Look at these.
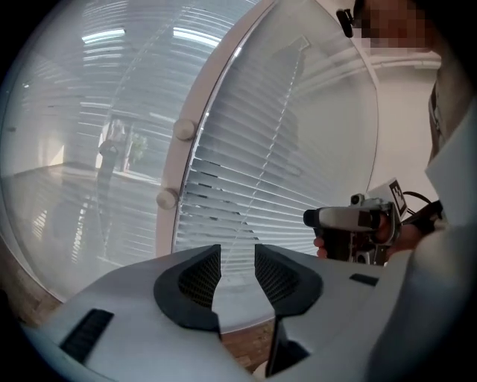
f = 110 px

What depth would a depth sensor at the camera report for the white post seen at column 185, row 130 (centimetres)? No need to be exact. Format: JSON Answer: {"value_cm": 13}
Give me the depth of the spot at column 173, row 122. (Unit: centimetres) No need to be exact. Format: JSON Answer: {"value_cm": 13}
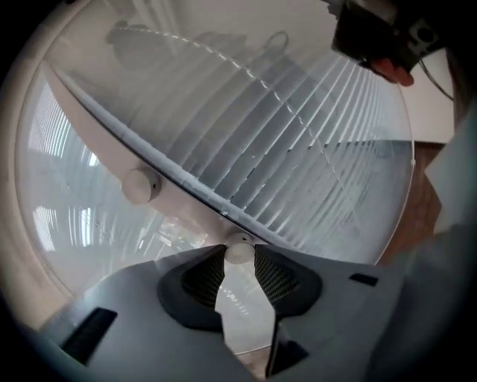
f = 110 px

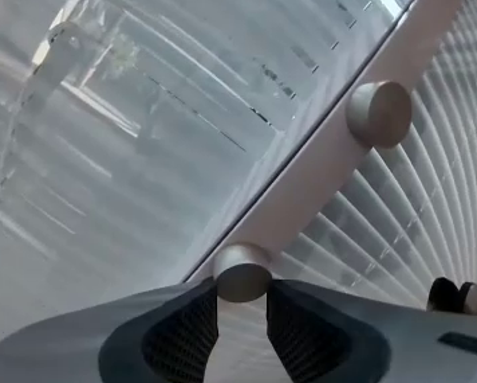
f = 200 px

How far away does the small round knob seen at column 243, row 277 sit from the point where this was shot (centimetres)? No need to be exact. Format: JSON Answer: {"value_cm": 10}
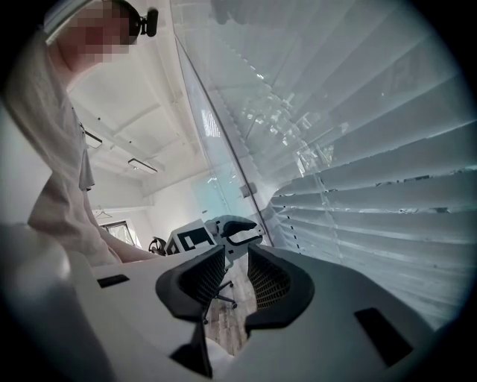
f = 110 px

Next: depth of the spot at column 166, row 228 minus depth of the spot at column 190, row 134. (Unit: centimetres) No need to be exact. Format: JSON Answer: {"value_cm": 71}
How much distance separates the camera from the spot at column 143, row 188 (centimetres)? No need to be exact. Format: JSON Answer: {"value_cm": 410}
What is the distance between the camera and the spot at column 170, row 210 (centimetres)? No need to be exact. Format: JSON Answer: {"value_cm": 414}
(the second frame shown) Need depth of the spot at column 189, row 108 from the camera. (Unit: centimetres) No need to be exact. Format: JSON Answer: {"value_cm": 10}
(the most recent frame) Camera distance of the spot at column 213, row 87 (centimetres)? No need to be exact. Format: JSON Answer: {"value_cm": 26}
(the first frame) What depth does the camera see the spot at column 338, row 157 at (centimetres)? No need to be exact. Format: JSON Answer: {"value_cm": 30}
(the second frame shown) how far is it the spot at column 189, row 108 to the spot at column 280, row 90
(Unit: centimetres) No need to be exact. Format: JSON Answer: {"value_cm": 11}
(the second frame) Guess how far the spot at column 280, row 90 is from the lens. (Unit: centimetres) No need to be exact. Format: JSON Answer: {"value_cm": 11}
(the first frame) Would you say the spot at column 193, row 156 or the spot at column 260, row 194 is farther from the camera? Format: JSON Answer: {"value": "spot at column 260, row 194"}
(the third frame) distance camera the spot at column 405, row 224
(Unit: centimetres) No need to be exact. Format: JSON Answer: {"value_cm": 19}
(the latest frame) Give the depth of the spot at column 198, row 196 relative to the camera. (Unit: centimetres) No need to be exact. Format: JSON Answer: {"value_cm": 438}
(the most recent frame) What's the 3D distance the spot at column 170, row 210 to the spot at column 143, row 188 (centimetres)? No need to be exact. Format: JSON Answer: {"value_cm": 165}
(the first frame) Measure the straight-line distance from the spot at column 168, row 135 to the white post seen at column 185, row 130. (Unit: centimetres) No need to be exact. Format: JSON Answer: {"value_cm": 3}
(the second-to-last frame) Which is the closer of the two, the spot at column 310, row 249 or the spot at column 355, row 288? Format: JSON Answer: {"value": "spot at column 310, row 249"}
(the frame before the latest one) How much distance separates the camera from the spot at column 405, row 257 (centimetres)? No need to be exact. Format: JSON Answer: {"value_cm": 21}
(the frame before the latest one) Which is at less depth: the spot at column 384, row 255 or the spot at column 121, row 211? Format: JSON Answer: {"value": "spot at column 121, row 211"}
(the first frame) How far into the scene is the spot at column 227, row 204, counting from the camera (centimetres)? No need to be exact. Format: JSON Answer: {"value_cm": 22}
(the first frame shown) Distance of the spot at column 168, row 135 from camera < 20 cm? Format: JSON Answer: {"value": true}
